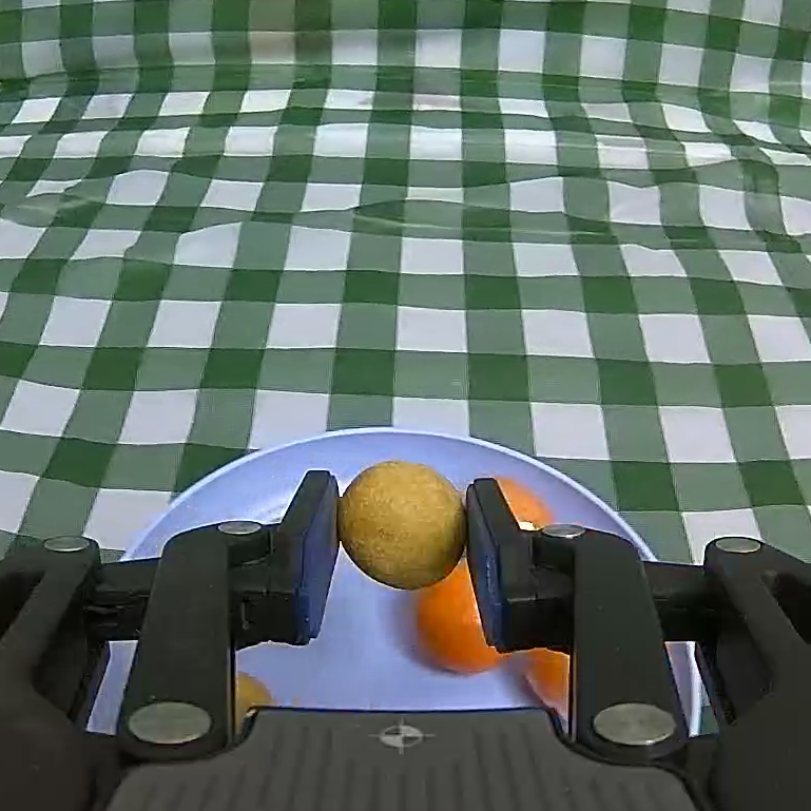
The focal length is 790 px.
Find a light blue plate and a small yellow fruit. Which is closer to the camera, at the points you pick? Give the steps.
Light blue plate: pixel (360, 665), depth ≈ 25.3 cm
Small yellow fruit: pixel (401, 514), depth ≈ 13.3 cm
Compare the depths: 13.3 < 25.3
Closer: small yellow fruit
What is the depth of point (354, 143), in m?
0.506
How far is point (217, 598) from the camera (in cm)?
8.0
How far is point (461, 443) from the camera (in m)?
0.305
